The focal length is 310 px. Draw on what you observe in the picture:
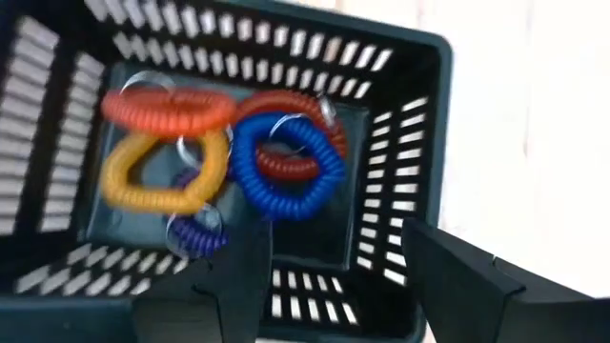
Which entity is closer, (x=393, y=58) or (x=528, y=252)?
(x=393, y=58)

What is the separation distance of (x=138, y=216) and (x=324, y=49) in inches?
4.51

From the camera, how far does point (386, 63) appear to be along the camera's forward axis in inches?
4.95

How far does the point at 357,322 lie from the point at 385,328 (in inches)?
0.40

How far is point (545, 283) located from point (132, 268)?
0.144 metres

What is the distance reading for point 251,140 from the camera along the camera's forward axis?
5.53 inches

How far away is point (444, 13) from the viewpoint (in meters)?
0.171

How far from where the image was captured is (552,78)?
0.177 metres

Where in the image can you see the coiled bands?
(286, 162)

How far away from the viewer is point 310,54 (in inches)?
5.09

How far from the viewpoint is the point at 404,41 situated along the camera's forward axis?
0.112 m

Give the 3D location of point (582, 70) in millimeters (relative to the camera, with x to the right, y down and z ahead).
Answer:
(162, -62, 180)

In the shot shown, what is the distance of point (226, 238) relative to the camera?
0.147 m

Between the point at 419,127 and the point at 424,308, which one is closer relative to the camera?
the point at 424,308

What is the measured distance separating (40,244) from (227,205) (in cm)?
7.6

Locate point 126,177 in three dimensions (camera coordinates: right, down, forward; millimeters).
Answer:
(-85, 1, 143)

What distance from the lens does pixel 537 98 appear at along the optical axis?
0.175m

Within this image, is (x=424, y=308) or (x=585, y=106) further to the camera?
(x=585, y=106)
